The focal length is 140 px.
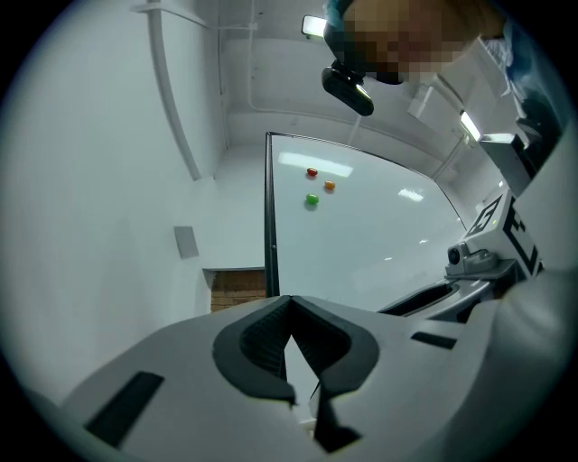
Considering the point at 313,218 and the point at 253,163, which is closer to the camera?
the point at 313,218

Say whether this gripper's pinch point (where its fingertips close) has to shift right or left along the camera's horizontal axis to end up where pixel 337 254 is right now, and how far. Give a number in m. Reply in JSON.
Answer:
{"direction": "right", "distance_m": 0.078}

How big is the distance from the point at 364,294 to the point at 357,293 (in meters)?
0.01

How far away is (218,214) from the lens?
1023 mm

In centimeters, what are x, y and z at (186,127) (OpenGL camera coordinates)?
(-70.5, 71.1, -66.2)

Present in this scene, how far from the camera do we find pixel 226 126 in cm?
134.4

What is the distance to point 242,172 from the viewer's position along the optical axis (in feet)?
4.31

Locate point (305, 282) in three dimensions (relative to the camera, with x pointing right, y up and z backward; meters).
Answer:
(0.025, -0.079, -0.201)

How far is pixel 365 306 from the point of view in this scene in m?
0.20

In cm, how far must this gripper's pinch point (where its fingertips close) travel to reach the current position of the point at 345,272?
14.3

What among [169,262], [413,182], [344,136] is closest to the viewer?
[413,182]

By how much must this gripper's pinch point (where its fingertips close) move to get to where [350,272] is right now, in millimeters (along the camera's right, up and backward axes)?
(99, -20, -112)

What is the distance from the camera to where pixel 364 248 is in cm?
25.2

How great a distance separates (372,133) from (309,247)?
2.33m

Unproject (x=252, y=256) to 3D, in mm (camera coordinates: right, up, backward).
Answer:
(-256, -174, -910)

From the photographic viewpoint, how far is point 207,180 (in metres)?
1.00

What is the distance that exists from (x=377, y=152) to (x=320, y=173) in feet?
7.67

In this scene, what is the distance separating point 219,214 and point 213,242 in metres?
0.25

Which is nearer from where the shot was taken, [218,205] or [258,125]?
[218,205]

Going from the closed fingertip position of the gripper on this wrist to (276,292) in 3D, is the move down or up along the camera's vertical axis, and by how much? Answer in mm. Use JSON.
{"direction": "down", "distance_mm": 35}

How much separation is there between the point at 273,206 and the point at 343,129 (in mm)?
2017

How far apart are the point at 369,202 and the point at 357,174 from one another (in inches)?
4.73

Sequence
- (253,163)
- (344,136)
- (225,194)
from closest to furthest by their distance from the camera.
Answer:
(225,194) < (253,163) < (344,136)

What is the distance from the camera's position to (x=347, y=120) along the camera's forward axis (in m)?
1.46

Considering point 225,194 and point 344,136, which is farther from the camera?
point 344,136

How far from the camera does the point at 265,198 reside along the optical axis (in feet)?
0.89

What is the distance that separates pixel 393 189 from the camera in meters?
0.40
